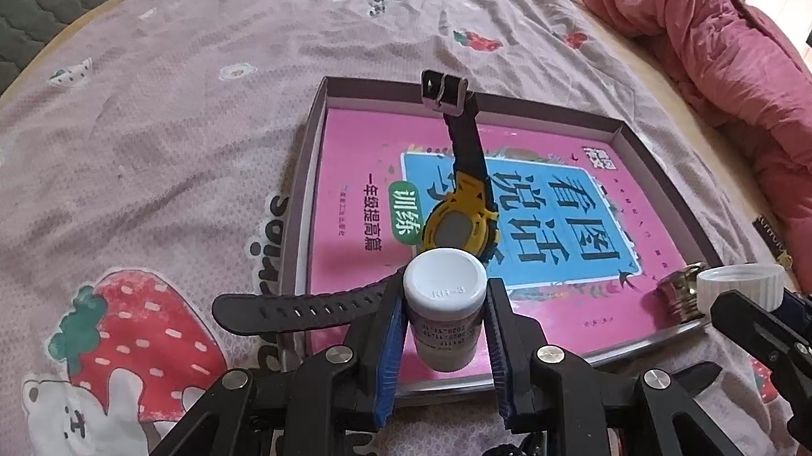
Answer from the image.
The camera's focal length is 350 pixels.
Tell me the width of the small white bottle in the real world. Use inches. Round it. Just the number. 1
Depth-wise, the black strap or the small white bottle: which comes first? small white bottle
Let me know the depth of the shallow box tray. Use inches. Round it. Just the number. 8
